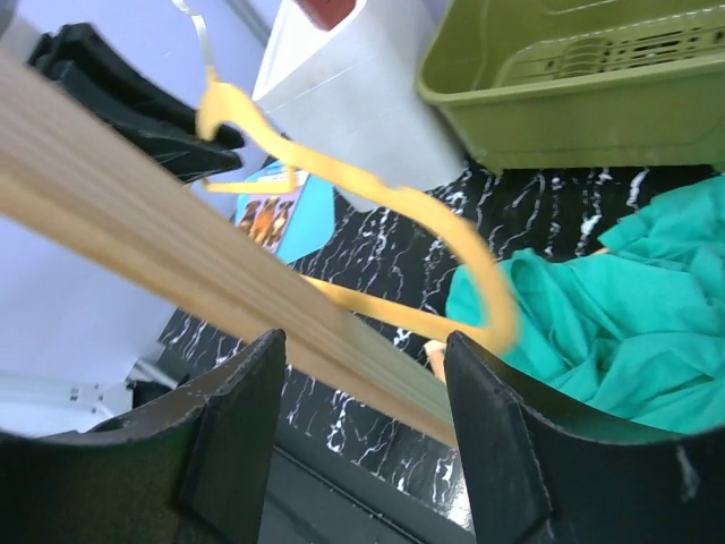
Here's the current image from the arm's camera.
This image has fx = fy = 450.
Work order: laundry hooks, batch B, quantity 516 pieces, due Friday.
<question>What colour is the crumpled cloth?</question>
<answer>Teal green</answer>
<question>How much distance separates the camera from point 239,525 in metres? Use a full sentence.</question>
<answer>The z-distance from the camera to point 239,525 is 0.094 m.</answer>
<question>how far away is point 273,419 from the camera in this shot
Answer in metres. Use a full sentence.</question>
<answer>The z-distance from the camera to point 273,419 is 0.128 m.</answer>
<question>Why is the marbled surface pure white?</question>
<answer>It isn't white; the marbled surface is black with pale veins.</answer>
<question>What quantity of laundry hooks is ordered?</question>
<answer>The order is for 516 pieces.</answer>
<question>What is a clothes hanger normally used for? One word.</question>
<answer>Hanging</answer>
